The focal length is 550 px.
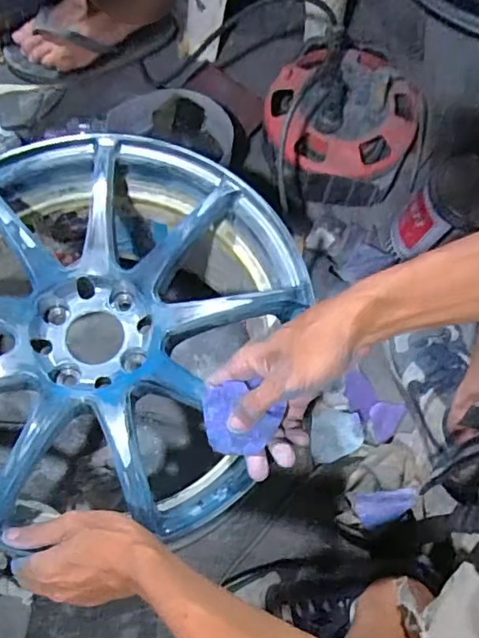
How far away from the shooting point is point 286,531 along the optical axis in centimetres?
63.4

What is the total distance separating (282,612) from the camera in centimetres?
55.4

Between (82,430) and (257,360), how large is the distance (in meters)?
0.34

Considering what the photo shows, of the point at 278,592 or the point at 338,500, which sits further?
the point at 338,500

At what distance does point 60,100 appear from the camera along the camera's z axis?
2.821 feet

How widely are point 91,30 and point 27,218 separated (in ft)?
1.21

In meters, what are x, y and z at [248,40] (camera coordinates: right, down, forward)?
(0.009, -0.405, 0.892)

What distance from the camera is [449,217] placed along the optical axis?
69.8 centimetres

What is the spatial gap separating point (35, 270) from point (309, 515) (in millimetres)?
417

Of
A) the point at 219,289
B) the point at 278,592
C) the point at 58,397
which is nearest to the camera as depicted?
the point at 58,397

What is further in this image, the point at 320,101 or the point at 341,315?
the point at 320,101

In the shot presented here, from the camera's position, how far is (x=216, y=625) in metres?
0.30

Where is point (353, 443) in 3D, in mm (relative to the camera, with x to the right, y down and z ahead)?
(141, 157, 674)

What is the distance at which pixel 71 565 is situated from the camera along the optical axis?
1.317 ft

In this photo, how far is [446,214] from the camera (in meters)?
0.70

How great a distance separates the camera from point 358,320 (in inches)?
15.52

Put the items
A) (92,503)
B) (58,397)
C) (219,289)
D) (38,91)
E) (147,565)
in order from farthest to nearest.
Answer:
(38,91) → (219,289) → (92,503) → (58,397) → (147,565)

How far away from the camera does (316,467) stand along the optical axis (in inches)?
25.84

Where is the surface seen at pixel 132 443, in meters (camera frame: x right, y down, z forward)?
(-0.098, 0.114, 0.480)

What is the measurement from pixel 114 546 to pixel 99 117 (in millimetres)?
657

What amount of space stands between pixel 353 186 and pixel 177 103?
0.26 metres

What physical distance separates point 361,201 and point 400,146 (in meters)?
0.08

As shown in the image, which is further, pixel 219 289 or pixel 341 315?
pixel 219 289
